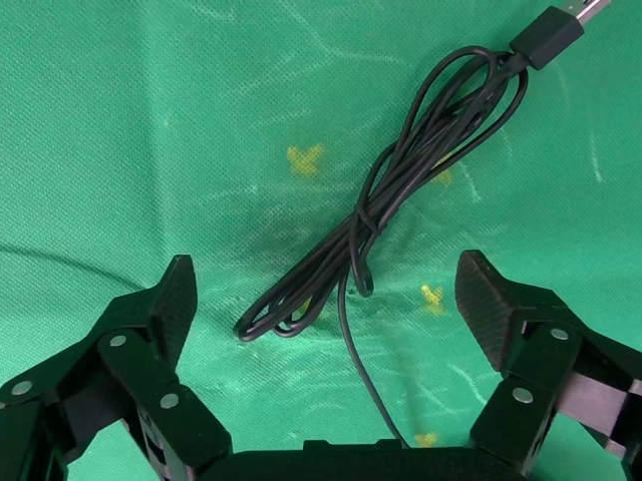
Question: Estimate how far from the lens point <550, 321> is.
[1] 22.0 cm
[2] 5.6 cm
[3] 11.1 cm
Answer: [3] 11.1 cm

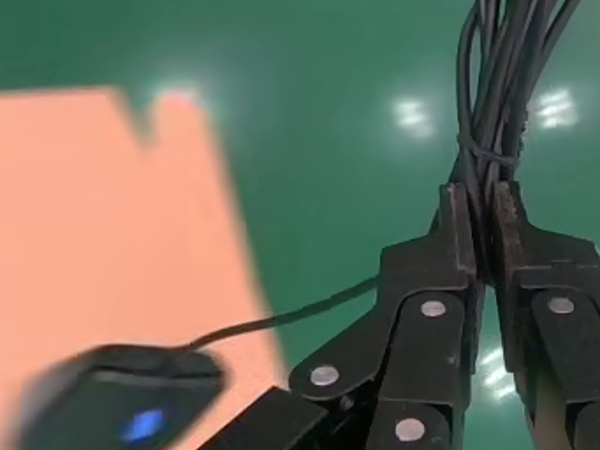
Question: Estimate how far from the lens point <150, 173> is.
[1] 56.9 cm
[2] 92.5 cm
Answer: [1] 56.9 cm

